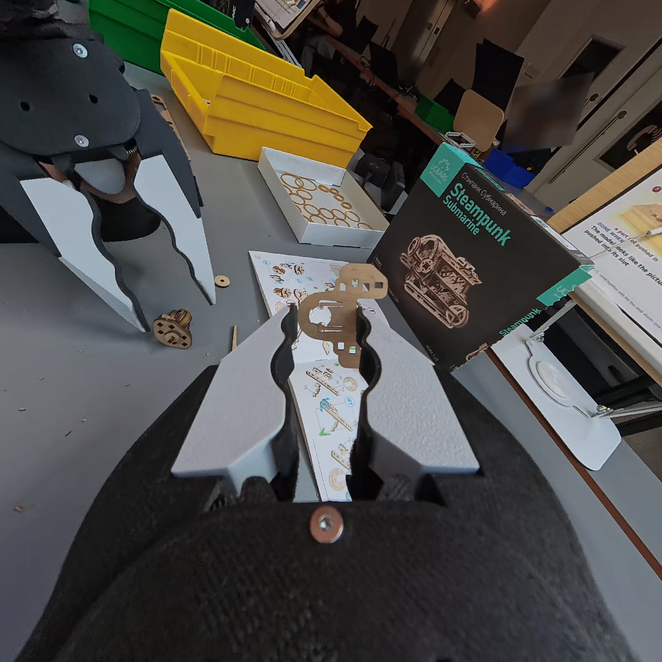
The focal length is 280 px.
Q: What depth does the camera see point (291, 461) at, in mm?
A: 204 mm
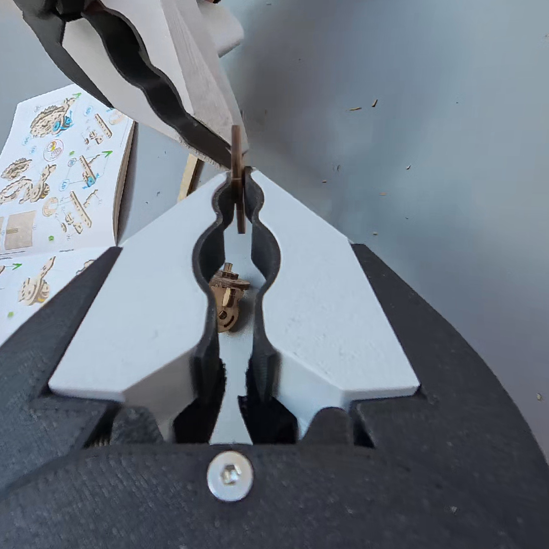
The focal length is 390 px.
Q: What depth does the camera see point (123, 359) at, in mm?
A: 71 mm
